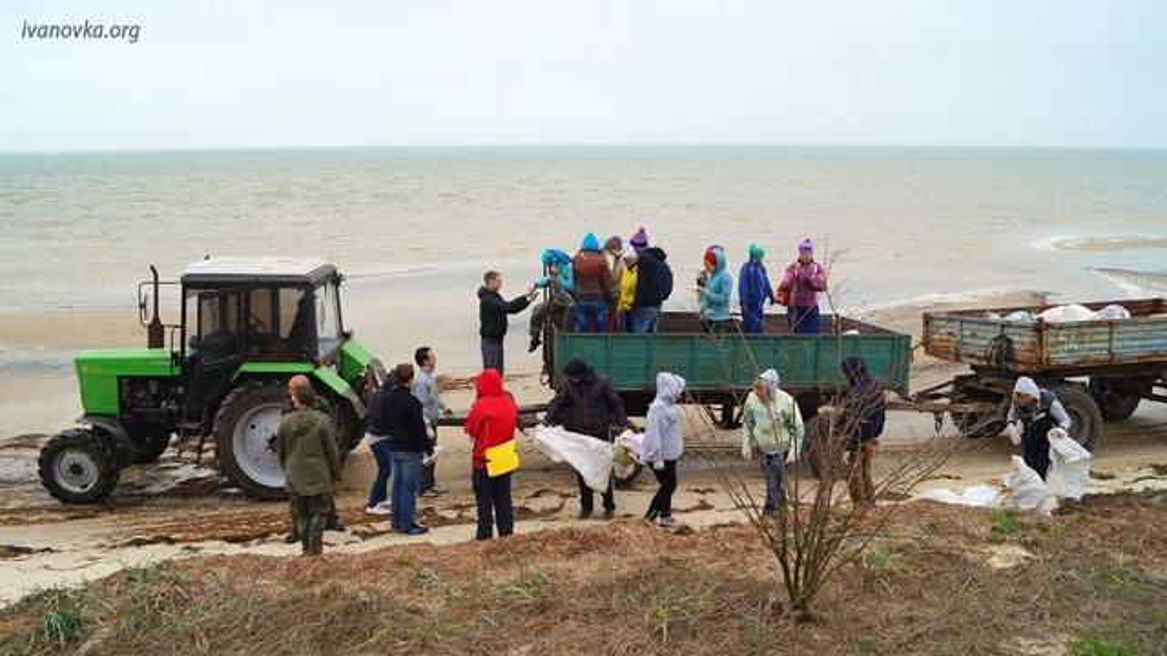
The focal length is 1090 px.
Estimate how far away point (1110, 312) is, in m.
11.648
